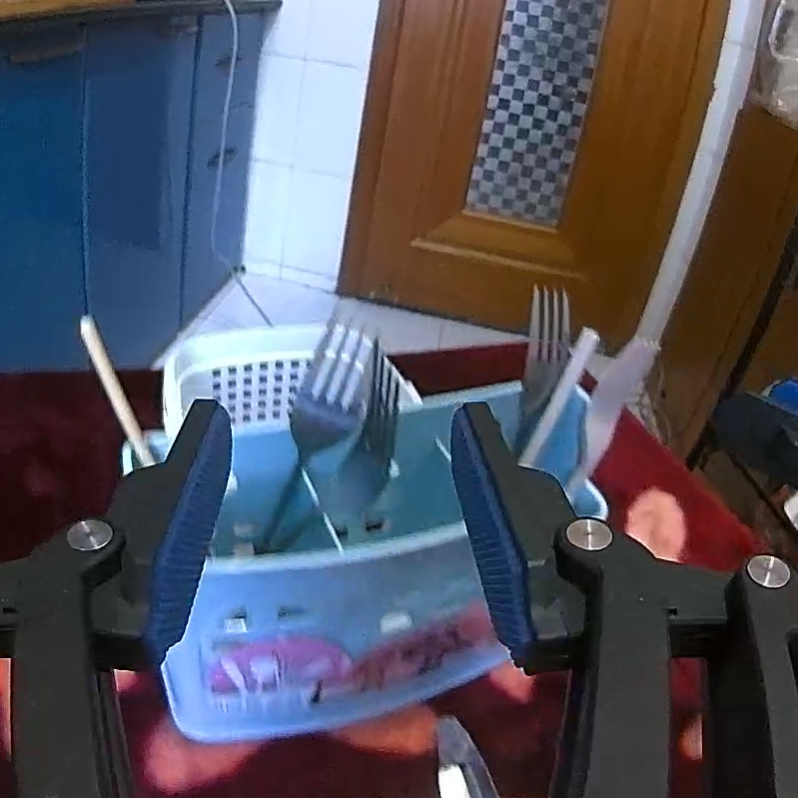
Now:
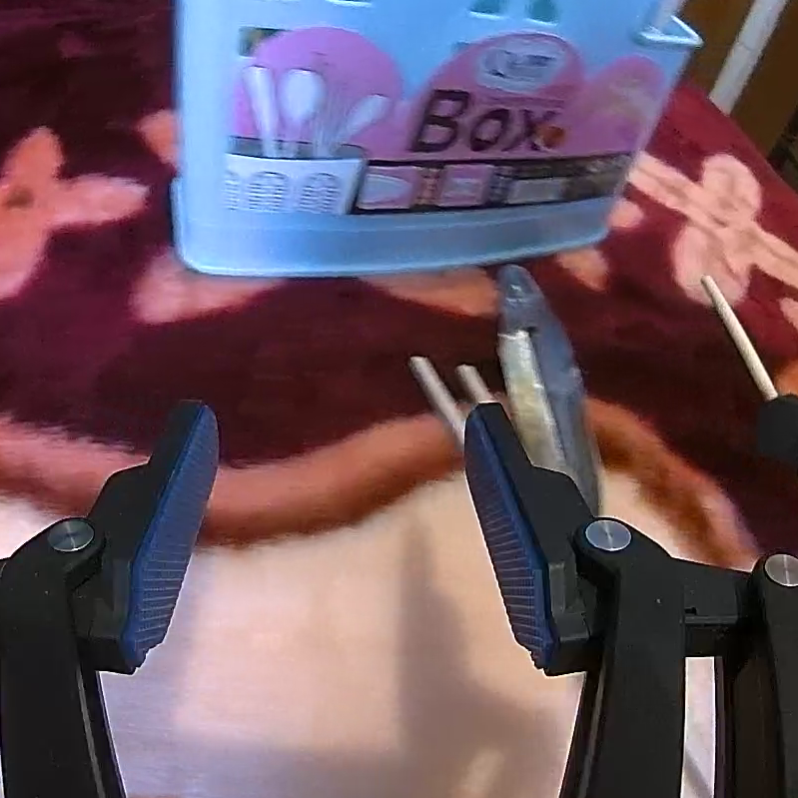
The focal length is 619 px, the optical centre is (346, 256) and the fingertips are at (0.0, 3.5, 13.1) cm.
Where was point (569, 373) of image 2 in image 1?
out of view
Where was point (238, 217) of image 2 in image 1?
[220, 682]
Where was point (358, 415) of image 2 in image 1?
out of view
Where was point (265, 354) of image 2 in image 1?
out of view
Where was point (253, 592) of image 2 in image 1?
out of view
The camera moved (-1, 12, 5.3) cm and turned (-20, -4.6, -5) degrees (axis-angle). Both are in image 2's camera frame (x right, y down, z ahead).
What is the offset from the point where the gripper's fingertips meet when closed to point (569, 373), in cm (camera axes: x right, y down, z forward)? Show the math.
Match in image 1: out of view, so can't triangulate
Depth by eye ≈ 18.3 cm
Right of the camera ≈ 7.0 cm
Down from the camera ≈ 3.7 cm
From the fingertips = (right, down, depth) - fingertips = (7.0, 3.7, 18.3) - (0.0, 3.5, 13.1) = (7.0, 0.2, 5.2) cm
Would closing now pinch that exact spot? no
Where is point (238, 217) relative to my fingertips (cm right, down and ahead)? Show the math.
Match in image 1: (220, 682)
Lens distortion: too large to triangulate
Depth by eye ≈ 20.5 cm
Right of the camera = (x - centre x) × depth / focal length = (238 - 346) × 20.5 / 619 = -3.6 cm
Down from the camera = (y - centre y) × depth / focal length = (217 - 256) × 20.5 / 619 = -1.3 cm
From the fingertips = (right, down, depth) - fingertips = (-3.6, -1.3, 20.5) - (0.0, 3.5, 13.1) = (-3.6, -4.8, 7.4) cm
Would closing now pinch that exact spot? no
